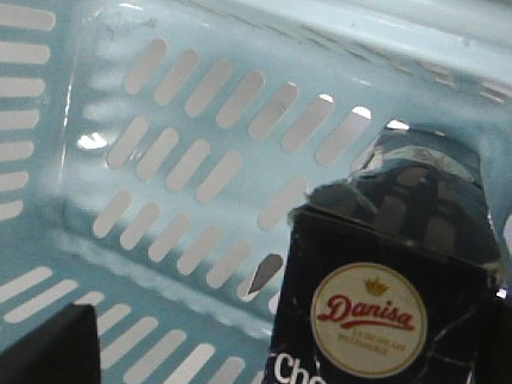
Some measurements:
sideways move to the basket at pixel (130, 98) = 3 in to the left.
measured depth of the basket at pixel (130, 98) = 13 in.
